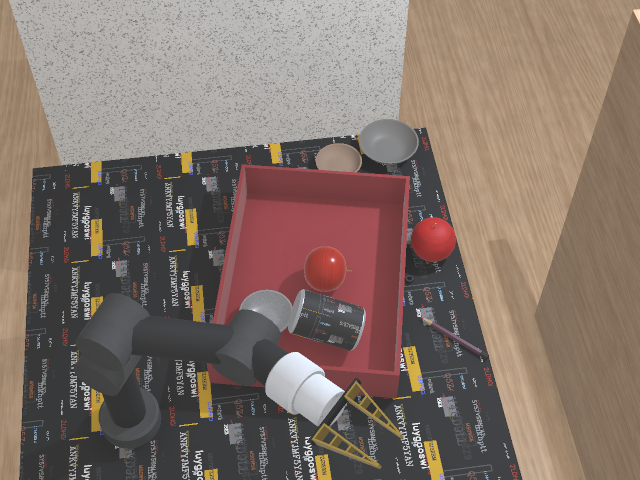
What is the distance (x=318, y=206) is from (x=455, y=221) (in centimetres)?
103.9

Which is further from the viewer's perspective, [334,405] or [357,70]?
[357,70]

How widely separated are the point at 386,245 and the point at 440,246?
0.365 ft

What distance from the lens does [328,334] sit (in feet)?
5.170

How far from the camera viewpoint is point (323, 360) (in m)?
1.620

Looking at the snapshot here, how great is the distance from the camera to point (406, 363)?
1.620 m

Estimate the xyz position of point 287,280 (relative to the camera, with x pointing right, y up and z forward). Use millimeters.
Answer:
(-56, -70, 1714)

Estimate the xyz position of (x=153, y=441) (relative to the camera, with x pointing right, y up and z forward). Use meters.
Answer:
(-0.258, -0.312, 1.539)

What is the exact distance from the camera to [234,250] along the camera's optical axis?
172.0cm

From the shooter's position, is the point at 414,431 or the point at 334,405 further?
the point at 414,431

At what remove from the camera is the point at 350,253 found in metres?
1.748

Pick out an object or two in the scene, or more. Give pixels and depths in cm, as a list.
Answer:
- pencil [457, 339]: 163.7 cm

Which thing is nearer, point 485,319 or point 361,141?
point 361,141

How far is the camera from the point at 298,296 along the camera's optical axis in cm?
160.3

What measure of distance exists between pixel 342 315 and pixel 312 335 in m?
0.057

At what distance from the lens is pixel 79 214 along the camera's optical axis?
1.804 metres

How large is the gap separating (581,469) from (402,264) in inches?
38.56

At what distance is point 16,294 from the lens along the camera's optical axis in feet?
8.640
